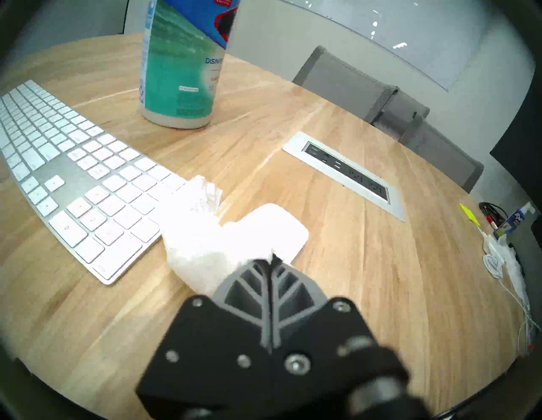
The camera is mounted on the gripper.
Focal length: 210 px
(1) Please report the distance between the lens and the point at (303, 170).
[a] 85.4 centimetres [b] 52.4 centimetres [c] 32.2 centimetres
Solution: c
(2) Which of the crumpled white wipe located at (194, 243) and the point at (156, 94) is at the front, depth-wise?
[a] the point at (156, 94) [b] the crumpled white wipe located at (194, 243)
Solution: b
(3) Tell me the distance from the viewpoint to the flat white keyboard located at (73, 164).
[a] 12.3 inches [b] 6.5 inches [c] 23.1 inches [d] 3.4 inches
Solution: b
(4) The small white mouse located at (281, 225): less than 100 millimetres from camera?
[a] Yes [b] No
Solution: b
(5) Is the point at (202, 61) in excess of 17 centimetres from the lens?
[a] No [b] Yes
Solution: b
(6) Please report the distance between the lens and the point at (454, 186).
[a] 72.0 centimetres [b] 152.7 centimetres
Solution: a
